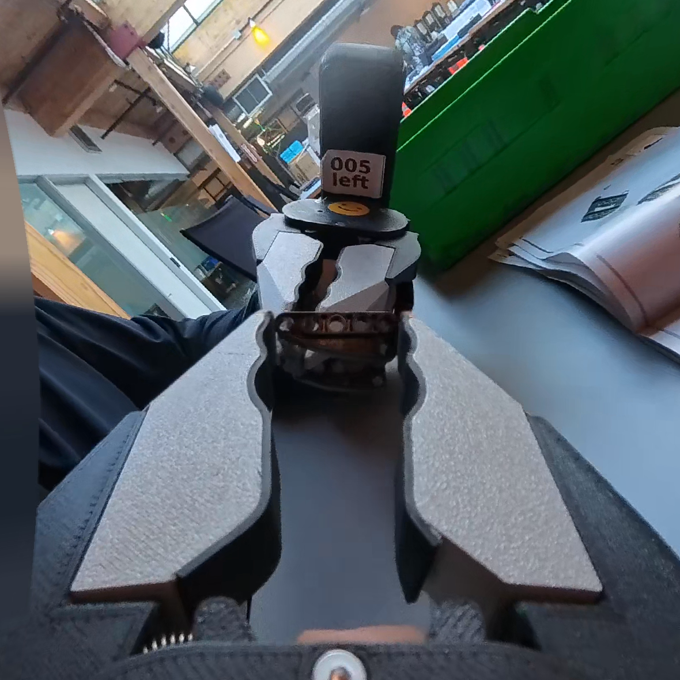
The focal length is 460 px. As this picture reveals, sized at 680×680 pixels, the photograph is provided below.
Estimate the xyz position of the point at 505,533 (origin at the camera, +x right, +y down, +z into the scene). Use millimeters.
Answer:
(25, 30, 69)

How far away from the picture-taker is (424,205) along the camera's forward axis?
1.208 ft

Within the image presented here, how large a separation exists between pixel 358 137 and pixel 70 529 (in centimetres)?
25.4

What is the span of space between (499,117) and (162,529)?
1.206 ft

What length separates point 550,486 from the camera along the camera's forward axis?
77 mm

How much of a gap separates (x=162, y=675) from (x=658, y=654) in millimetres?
58

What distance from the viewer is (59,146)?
4591mm

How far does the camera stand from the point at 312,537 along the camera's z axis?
24.0 cm

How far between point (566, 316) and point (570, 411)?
69 mm

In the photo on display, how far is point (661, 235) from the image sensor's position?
185 mm

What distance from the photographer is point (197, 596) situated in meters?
0.06

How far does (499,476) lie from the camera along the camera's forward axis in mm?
79

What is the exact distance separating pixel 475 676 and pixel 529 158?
0.38 m

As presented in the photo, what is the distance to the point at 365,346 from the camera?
14.7cm

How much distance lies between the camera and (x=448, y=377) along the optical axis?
4.10 inches

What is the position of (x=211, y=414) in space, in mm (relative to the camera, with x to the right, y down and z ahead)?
(-26, 15, 92)

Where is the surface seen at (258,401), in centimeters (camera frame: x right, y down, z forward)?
(-1.7, 1.3, 9.7)
